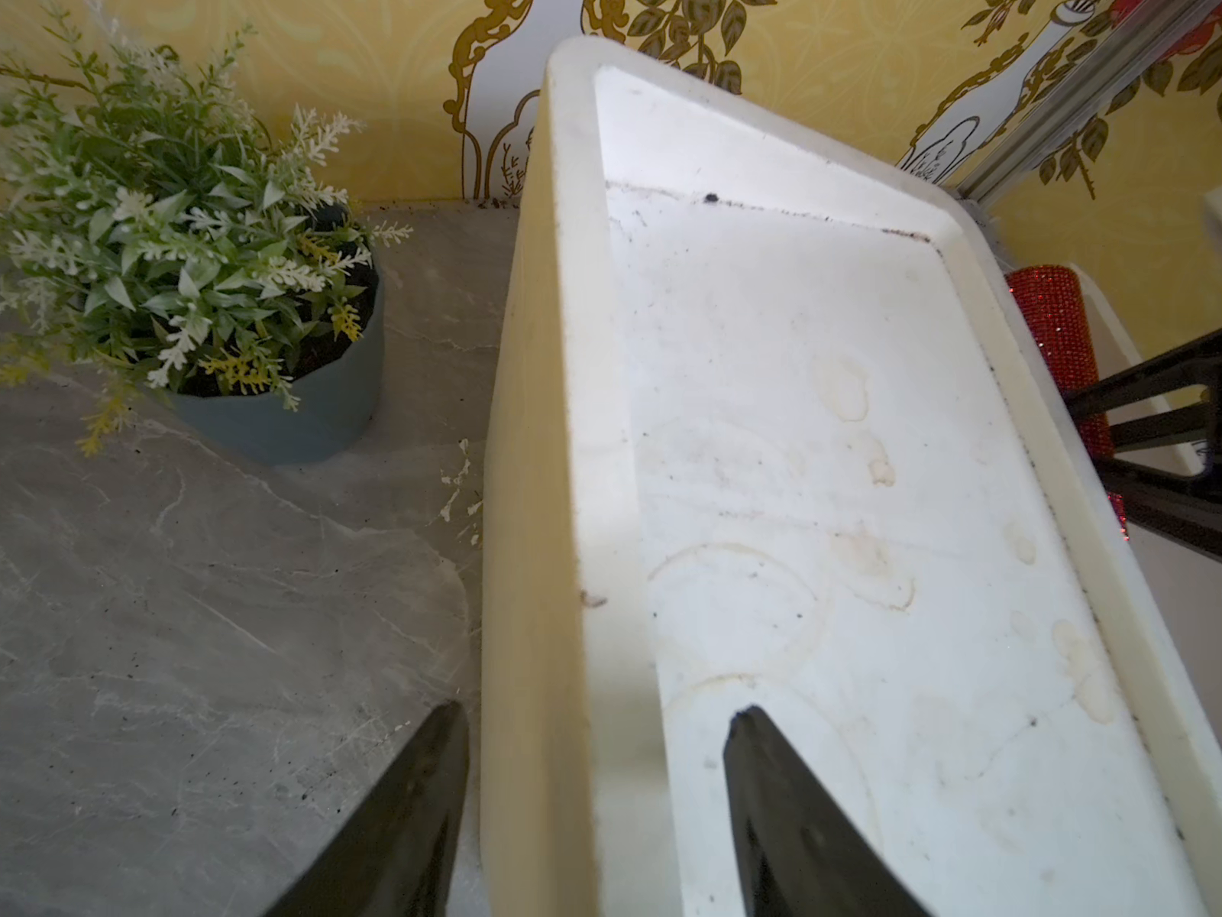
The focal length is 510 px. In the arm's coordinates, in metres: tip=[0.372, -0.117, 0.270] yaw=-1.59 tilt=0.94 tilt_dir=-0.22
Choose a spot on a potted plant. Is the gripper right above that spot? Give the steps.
Potted plant: pixel (196, 275)
Going straight down, the gripper lands at: (591, 734)
Error right in the picture: about -0.141 m
Error up in the picture: about 0.154 m
Picture right, in the arm's axes = (cos(yaw), sin(yaw)) = (cos(-1.59), sin(-1.59)) = (-0.019, -1.000)
Picture up, in the arm's axes = (-sin(yaw), cos(yaw)) = (1.000, -0.019)
Move = error right * picture right + error up * picture up = -0.141 * (-0.019, -1.000) + 0.154 * (1.000, -0.019) = (0.157, 0.138) m
New position = tip + move = (0.372, -0.117) + (0.157, 0.138) = (0.529, 0.021) m
Distance to move = sqrt(0.157^2 + 0.138^2) = 0.209 m
Lined up (within 0.02 m)? 0.209 >= 0.02, so no
